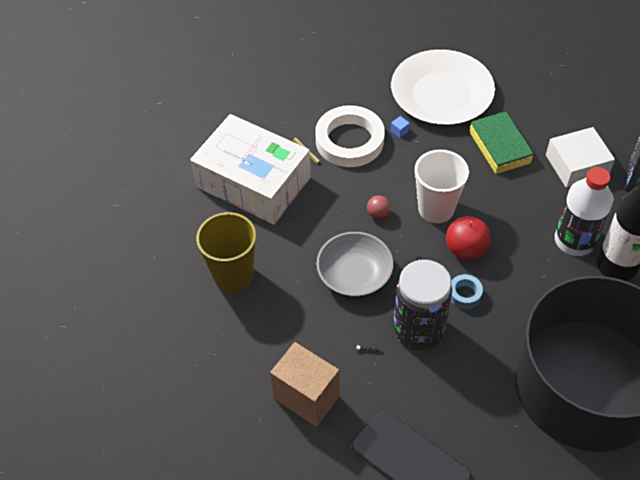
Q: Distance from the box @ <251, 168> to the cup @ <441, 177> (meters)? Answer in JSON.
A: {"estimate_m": 0.29}
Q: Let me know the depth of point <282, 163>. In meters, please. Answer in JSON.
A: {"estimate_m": 1.37}
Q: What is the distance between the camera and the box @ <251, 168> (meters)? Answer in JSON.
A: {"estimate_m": 1.36}
